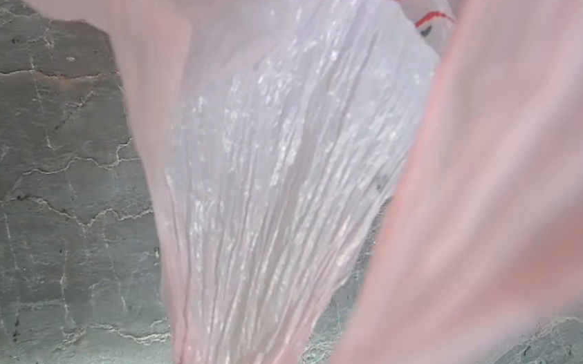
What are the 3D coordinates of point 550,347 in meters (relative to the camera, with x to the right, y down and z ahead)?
(0.150, 0.094, 0.323)

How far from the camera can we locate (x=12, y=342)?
7.42 inches

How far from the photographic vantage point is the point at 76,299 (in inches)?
7.98

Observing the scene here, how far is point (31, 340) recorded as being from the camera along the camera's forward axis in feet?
0.630

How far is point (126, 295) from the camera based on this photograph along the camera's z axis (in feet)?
0.699

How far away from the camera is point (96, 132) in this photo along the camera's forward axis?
21.4 centimetres

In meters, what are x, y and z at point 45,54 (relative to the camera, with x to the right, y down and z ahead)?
(-0.119, -0.059, 0.207)

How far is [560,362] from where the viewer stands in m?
0.325

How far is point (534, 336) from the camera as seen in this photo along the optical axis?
0.319 m

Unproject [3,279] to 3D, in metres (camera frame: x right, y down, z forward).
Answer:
(-0.132, 0.042, 0.189)

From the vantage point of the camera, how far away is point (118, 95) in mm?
220

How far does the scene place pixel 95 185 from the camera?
0.212 metres
